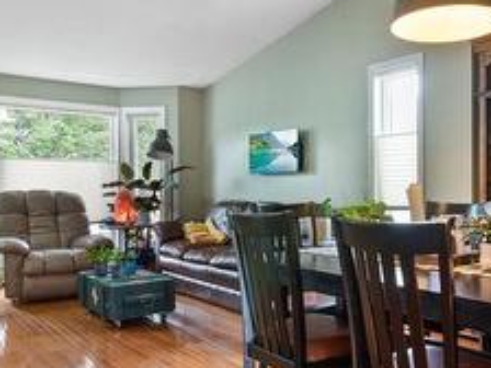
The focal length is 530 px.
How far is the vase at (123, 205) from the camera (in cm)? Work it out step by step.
Opposite edges: (123, 185), (122, 224)
True size ~ 36.1 cm
Size in pixels = sqrt((123 - 122)**2 + (224 - 185)**2) = 39 px
Distance from the camera = focal length * true size / size in pixels = 530 * 36.1 / 39 = 490.6 cm
